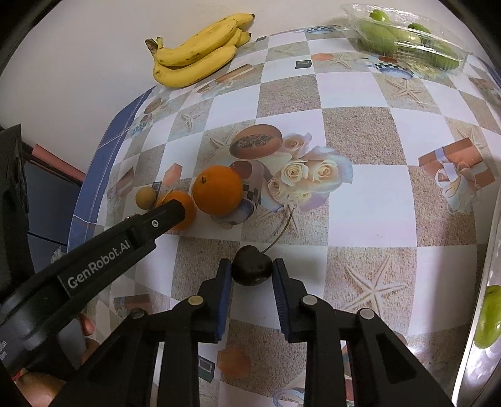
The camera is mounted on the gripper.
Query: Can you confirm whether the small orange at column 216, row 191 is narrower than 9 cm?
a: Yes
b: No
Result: a
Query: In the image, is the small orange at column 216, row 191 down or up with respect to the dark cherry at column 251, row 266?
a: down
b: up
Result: b
